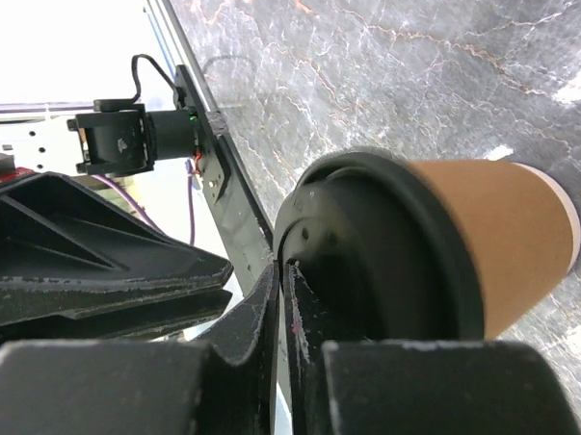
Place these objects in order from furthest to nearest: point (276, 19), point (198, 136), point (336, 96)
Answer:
point (198, 136)
point (276, 19)
point (336, 96)

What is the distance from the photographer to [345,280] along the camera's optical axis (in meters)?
0.105

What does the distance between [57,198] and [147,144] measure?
0.330 m

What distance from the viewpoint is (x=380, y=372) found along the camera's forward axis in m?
0.037

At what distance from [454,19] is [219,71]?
0.997 feet

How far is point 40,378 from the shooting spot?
32 mm

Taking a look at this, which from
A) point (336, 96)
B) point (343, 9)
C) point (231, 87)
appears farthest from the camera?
point (231, 87)

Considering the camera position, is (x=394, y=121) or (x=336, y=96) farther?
(x=336, y=96)

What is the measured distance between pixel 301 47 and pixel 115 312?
235 mm

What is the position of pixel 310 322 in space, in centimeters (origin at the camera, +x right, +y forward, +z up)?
(0.5, 9.1, -2.6)

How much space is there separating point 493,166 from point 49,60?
769 mm

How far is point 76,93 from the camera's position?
2.424ft

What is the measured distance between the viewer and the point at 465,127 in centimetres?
18.4

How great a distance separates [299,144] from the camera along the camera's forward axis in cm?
31.3

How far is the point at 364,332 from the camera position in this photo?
3.27 inches

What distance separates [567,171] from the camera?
5.91 inches

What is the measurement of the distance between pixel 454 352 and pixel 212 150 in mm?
448

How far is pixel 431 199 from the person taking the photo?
0.103 m

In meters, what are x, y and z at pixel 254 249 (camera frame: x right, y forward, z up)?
(-0.041, 0.429, -0.037)

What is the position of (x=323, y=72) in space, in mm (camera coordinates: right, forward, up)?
(23, 268, 103)

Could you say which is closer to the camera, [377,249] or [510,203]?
[377,249]

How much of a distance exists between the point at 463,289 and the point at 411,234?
1.9 cm

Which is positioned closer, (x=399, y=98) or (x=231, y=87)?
(x=399, y=98)
